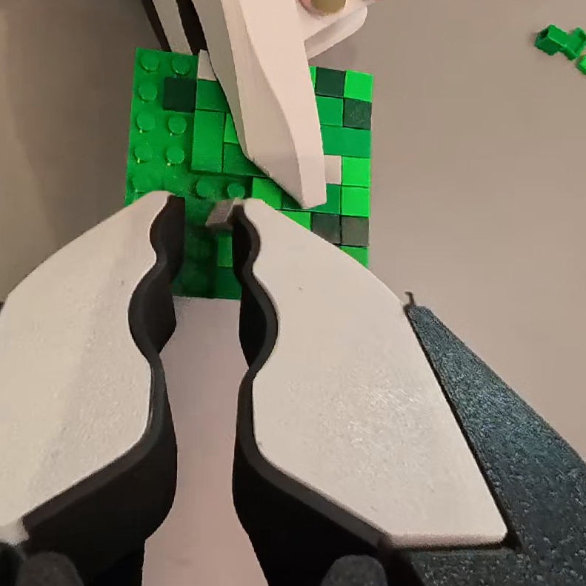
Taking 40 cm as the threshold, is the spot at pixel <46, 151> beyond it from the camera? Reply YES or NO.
NO
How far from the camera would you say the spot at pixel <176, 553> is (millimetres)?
It's roughly 189 mm from the lens.
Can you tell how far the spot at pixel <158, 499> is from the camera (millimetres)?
Its depth is about 77 mm.
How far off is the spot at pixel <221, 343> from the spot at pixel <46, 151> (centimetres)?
Somewhere around 9 cm.
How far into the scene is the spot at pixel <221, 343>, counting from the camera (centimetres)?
I'd say 20 cm.
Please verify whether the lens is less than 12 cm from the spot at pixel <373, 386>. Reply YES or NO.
YES
